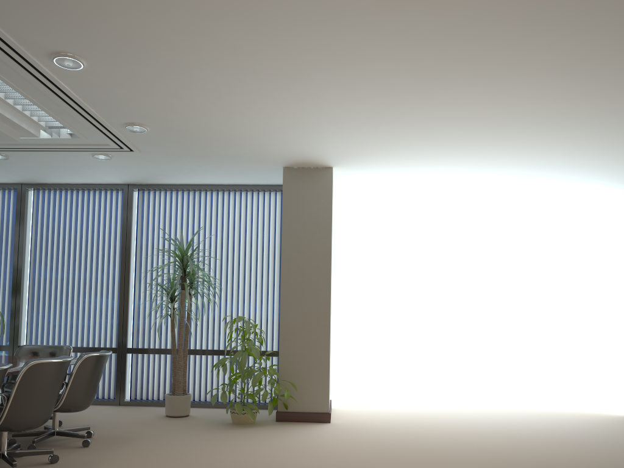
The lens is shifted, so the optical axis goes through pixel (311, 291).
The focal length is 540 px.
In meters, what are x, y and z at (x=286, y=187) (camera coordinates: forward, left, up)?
(6.48, 0.31, 1.25)

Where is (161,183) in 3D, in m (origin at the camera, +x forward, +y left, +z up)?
(7.40, 2.07, 1.48)

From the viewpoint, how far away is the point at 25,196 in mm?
7509

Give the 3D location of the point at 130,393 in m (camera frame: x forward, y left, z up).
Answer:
(7.42, 2.51, -1.42)

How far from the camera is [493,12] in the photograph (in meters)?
3.23

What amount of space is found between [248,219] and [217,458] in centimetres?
378

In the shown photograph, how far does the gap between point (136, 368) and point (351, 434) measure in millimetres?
3397

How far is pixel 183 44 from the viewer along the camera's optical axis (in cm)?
367

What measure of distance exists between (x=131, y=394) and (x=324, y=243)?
3.46 meters

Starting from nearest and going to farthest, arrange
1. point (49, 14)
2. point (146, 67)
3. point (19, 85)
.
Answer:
1. point (49, 14)
2. point (146, 67)
3. point (19, 85)

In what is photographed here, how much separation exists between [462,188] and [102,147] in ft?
15.1

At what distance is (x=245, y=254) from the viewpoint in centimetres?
747

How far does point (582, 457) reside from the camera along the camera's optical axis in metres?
4.83

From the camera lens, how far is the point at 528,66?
12.7 feet

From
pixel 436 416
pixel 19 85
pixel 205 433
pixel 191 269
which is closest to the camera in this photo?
pixel 19 85

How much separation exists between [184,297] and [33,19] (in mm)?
3605

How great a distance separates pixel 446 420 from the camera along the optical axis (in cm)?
662

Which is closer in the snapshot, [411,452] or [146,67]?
[146,67]

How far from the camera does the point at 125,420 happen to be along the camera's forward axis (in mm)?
6229

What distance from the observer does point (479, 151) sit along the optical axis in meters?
5.79

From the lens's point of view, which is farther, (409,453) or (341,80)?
(409,453)

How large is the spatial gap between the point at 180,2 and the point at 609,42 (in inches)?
109

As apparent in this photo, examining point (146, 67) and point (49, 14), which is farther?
point (146, 67)
